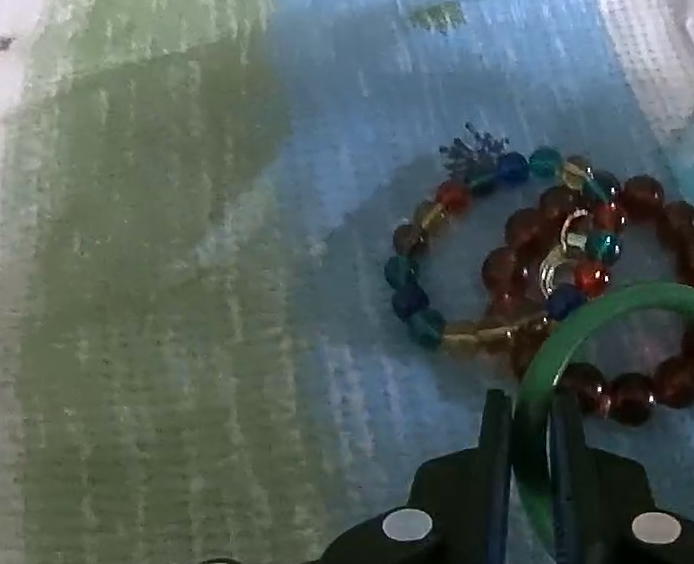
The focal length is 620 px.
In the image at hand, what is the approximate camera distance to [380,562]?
73 mm

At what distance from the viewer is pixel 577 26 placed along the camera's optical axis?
19.2 centimetres

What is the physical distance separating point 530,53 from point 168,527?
17.8cm

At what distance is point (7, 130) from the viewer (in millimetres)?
205

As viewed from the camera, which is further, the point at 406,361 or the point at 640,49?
the point at 640,49

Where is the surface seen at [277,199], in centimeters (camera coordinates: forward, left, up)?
(17.7, 2.1, 2.3)

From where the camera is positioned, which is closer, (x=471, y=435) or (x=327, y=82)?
(x=471, y=435)

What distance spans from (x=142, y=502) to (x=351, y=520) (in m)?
0.05

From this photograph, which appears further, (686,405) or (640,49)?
(640,49)

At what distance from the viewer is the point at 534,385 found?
0.12m

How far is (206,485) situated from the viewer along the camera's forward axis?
0.467 ft

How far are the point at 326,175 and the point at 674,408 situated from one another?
11.6 cm

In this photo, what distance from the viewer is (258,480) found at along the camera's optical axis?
142 millimetres

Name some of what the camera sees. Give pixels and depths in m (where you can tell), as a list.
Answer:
- dark red bead bracelet (679, 222)
- striped cloth (169, 102): 0.200 m

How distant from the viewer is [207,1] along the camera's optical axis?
0.730ft

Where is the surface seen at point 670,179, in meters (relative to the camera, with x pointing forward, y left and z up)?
(0.165, -0.096, 0.031)

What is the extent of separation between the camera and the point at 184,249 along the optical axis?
0.571ft

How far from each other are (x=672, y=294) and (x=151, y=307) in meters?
0.14
